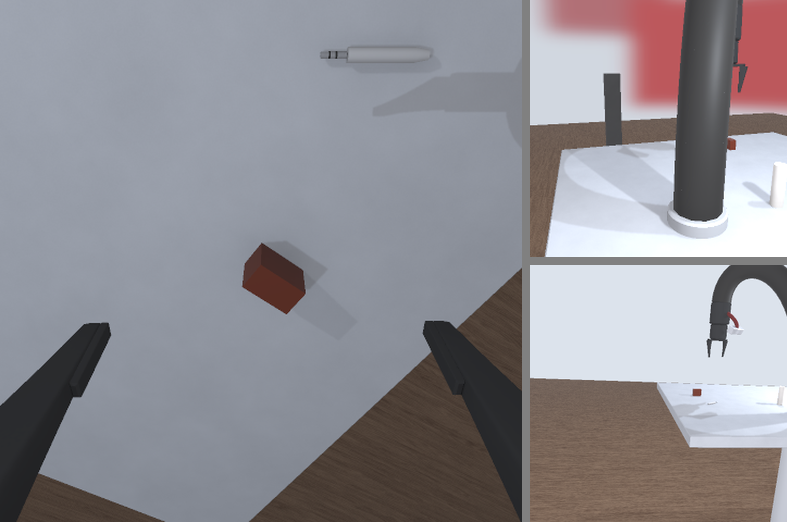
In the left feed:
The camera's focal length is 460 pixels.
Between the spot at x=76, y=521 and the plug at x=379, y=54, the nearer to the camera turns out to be the plug at x=379, y=54.
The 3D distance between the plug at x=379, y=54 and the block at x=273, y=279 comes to 133 millimeters.
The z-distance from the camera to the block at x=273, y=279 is 274 millimeters.
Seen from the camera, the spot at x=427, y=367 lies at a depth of 1281 millimeters.
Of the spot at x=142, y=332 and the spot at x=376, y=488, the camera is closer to the spot at x=142, y=332.
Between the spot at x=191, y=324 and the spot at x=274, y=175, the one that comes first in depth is the spot at x=274, y=175.
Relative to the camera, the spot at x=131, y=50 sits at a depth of 243 millimeters.
